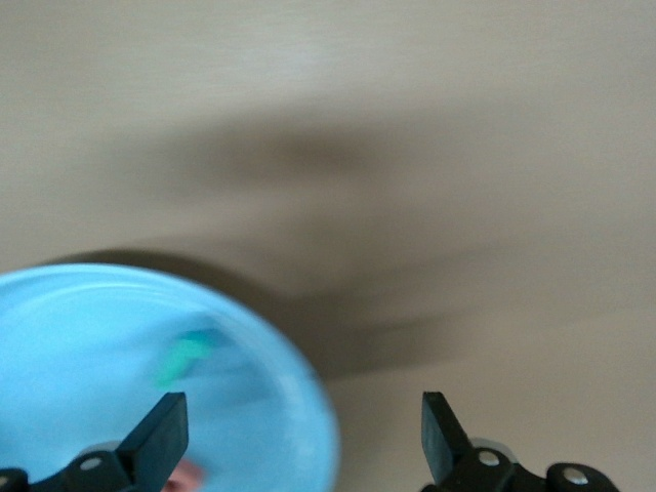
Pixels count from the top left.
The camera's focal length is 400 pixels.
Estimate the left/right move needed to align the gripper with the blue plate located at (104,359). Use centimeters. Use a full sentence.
Compared with the fingertips, the blue plate located at (104,359) sits off to the side by 9.8 centimeters to the left.
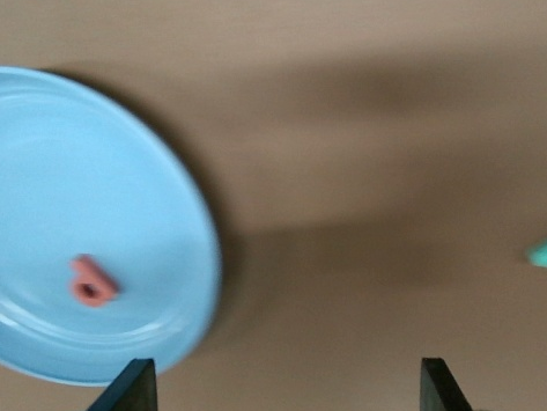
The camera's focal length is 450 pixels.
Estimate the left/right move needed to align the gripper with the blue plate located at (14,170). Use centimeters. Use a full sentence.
Compared with the fingertips, the blue plate located at (14,170) sits off to the side by 16.4 centimeters to the left.
